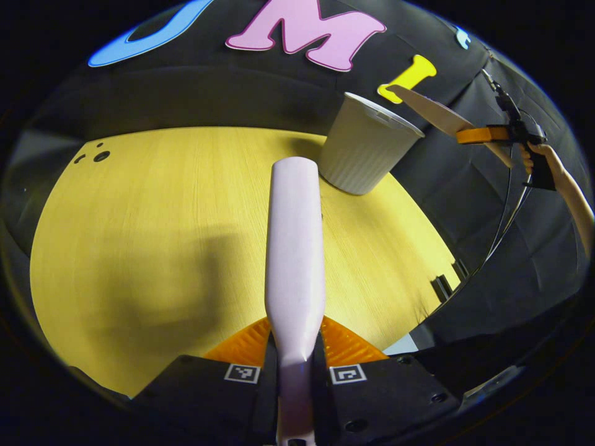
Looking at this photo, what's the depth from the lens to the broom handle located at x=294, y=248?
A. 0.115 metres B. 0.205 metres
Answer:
A
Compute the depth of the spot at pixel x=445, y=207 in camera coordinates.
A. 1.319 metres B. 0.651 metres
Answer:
B
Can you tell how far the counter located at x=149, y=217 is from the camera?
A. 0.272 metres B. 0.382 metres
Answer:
A
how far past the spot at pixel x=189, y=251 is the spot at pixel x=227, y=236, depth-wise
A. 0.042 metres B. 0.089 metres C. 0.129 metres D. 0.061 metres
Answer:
A
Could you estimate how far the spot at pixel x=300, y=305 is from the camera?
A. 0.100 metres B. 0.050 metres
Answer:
A
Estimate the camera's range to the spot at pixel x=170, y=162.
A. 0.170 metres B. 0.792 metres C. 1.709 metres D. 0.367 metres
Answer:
D
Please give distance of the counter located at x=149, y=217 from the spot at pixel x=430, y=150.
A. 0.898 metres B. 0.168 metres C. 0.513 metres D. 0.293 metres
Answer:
A
